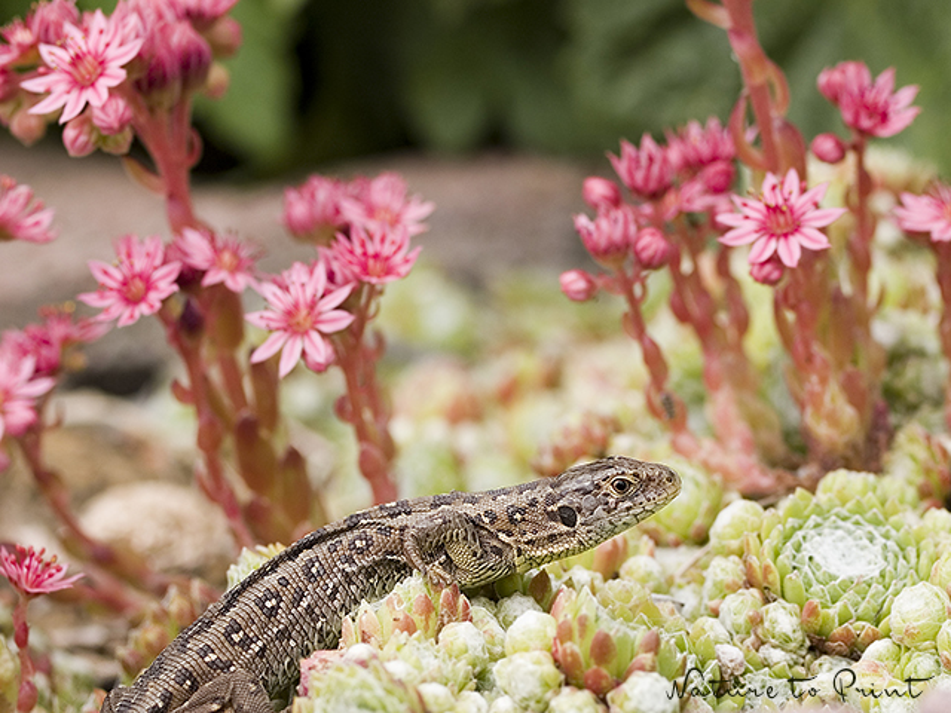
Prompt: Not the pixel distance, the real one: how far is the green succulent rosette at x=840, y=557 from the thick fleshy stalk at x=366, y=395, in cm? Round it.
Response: ~6 centimetres

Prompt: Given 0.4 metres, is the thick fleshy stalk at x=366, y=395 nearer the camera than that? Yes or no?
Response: yes

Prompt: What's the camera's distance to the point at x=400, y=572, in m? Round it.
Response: ~0.16 metres

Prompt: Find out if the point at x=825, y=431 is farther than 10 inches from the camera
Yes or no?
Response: no

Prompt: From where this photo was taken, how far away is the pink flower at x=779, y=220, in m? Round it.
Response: ~0.17 metres

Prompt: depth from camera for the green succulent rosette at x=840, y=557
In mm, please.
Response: ~166 millimetres

